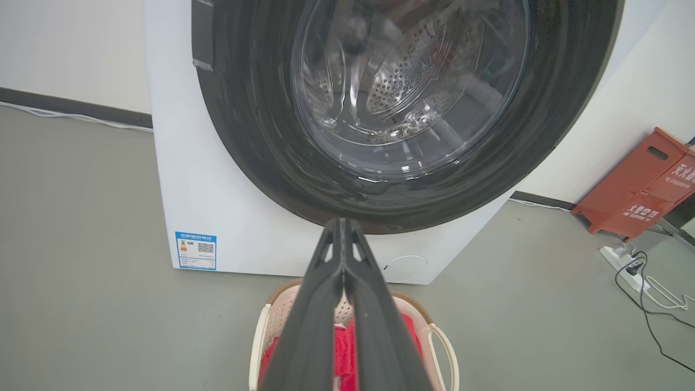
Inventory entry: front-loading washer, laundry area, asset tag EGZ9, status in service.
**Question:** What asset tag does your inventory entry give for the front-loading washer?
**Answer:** EGZ9

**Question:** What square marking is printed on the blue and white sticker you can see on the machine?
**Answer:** A QR code

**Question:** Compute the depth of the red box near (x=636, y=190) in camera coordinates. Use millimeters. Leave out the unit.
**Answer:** 913

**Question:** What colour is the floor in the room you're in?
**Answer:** Grey

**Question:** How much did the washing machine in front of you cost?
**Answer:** Can't tell from the photo

